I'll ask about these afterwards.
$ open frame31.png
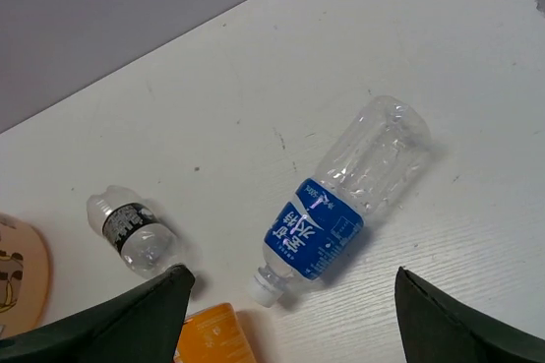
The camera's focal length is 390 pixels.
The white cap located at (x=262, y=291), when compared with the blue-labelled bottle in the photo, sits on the left.
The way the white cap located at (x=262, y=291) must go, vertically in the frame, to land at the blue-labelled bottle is up.
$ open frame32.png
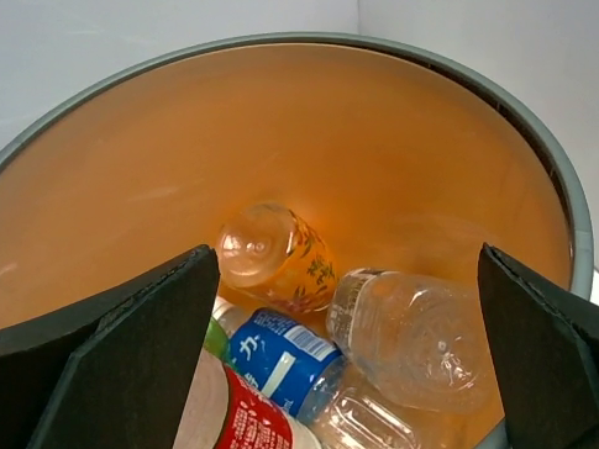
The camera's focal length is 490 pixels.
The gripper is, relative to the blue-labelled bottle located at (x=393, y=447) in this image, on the left.
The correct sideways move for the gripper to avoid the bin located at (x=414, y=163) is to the left.
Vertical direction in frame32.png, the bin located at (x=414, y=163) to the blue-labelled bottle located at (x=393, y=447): down.
